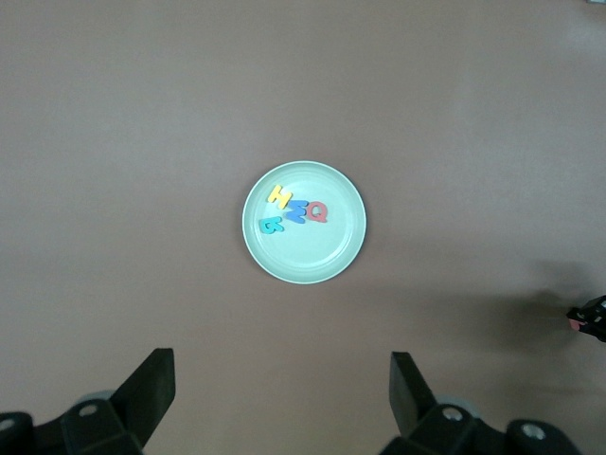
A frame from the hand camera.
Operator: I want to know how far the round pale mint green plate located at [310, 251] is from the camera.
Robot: 0.619 metres.
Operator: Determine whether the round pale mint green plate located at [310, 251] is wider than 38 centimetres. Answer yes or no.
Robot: No.
